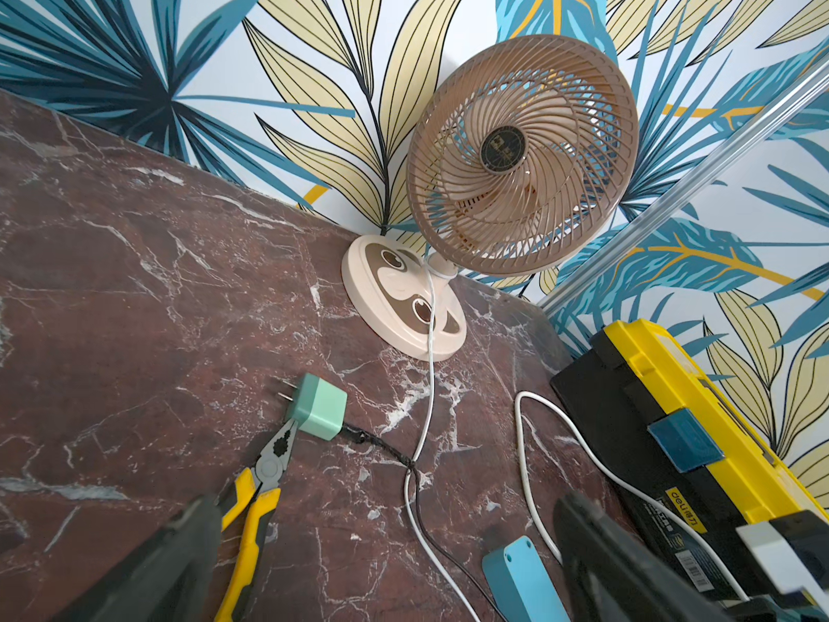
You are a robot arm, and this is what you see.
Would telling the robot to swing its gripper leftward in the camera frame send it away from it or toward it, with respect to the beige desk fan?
Away from it
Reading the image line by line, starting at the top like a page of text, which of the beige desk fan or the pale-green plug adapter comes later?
The pale-green plug adapter
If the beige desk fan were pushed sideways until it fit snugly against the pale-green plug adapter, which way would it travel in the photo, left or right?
Left
